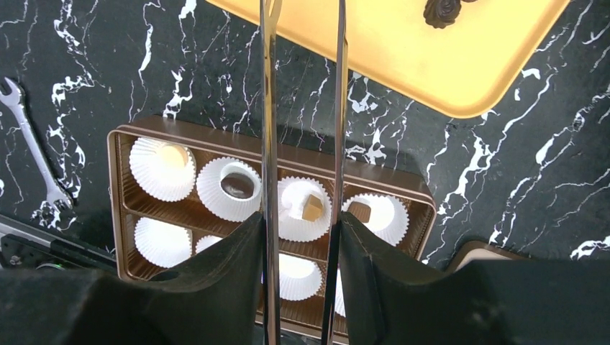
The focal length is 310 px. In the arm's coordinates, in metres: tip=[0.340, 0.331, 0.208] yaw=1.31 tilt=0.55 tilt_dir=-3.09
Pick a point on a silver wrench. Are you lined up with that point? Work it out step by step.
Silver wrench: pixel (57, 197)
Going straight down, the gripper lands at: (334, 131)
Gap right in the image ≈ -0.361 m
Gap up in the image ≈ -0.099 m
Image right, in the arm's axes = (cos(yaw), sin(yaw)) = (cos(1.31), sin(1.31)) = (0.258, 0.966)
Image up, in the arm's axes = (-sin(yaw), cos(yaw)) = (-0.966, 0.258)
Move = gap right × image right + gap up × image up = -0.361 × (0.258, 0.966) + (-0.099) × (-0.966, 0.258) = (0.002, -0.374) m
Target = tip + move = (0.340, 0.331) + (0.002, -0.374) = (0.342, -0.043) m
Distance to move = √(0.002² + (-0.374)²) = 0.374 m
Lined up (within 0.02 m)? 0.374 ≥ 0.02, so no
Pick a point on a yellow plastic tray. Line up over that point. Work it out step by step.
Yellow plastic tray: pixel (452, 66)
Going straight down, the gripper lands at: (334, 131)
Gap right in the image ≈ 0.105 m
Gap up in the image ≈ 0.064 m
Image right, in the arm's axes = (cos(yaw), sin(yaw)) = (cos(1.31), sin(1.31)) = (0.258, 0.966)
Image up, in the arm's axes = (-sin(yaw), cos(yaw)) = (-0.966, 0.258)
Move = gap right × image right + gap up × image up = 0.105 × (0.258, 0.966) + 0.064 × (-0.966, 0.258) = (-0.035, 0.118) m
Target = tip + move = (0.340, 0.331) + (-0.035, 0.118) = (0.305, 0.449) m
Distance to move = √((-0.035)² + 0.118²) = 0.123 m
Lined up before moving (within 0.02 m)? 0.123 ≥ 0.02, so no
